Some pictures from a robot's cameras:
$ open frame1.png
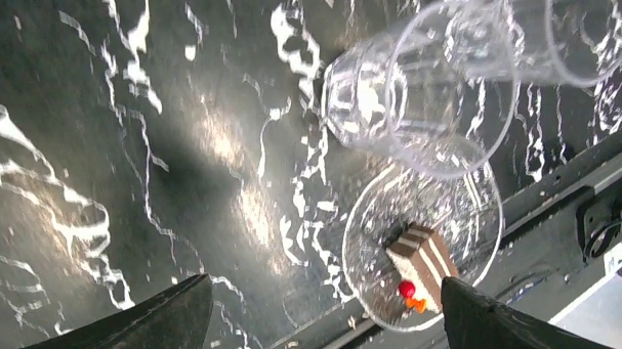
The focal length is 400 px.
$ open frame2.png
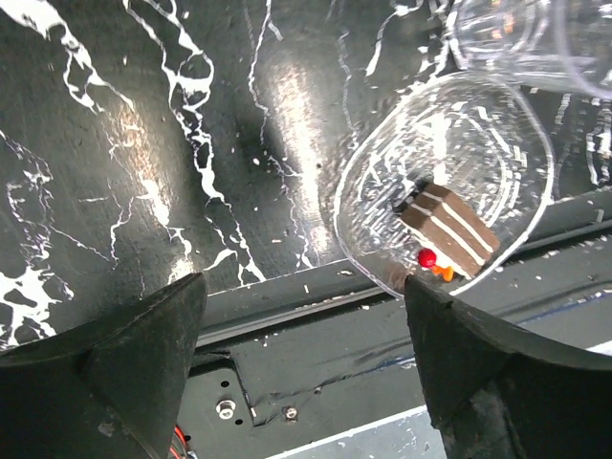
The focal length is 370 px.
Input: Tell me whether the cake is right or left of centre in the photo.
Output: right
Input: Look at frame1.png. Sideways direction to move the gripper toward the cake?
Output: right
